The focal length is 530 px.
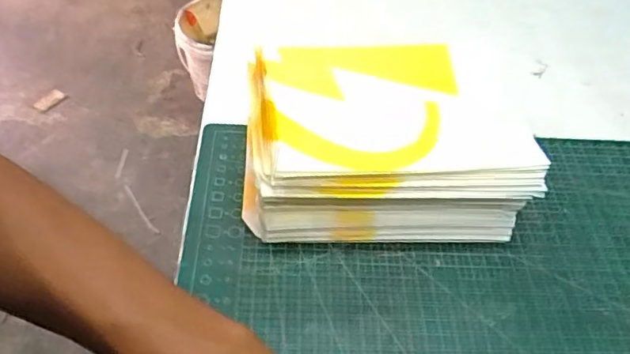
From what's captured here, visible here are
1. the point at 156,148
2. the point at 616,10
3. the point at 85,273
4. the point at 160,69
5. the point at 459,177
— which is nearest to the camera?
the point at 85,273

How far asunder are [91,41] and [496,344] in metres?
1.654

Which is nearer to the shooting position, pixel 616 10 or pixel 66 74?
pixel 616 10

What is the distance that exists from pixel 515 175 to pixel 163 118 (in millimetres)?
1241

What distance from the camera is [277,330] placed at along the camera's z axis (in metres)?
0.339

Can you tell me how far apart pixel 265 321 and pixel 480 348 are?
138 millimetres

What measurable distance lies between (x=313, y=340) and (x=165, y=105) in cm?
124.6

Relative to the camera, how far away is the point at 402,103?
0.380m

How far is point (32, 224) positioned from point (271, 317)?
0.502 feet

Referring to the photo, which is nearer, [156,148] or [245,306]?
[245,306]

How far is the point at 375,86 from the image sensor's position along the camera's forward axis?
1.257 feet

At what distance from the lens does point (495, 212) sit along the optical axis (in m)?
0.371

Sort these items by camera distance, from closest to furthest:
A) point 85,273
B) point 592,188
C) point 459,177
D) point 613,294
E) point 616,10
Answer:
1. point 85,273
2. point 459,177
3. point 613,294
4. point 592,188
5. point 616,10

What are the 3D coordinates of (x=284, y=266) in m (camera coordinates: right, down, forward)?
(-0.021, 0.062, 0.365)

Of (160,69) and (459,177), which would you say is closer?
(459,177)

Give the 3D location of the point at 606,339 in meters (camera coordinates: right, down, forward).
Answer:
(0.191, 0.107, 0.347)

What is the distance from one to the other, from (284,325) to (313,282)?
0.036 metres

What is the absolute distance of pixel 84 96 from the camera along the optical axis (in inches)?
62.19

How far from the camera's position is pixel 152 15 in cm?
170.8

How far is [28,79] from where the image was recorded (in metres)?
1.566

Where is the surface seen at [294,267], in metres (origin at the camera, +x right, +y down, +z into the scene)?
(-0.014, 0.063, 0.366)

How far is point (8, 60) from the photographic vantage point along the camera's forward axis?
1.661 metres

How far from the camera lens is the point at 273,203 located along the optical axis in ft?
1.159
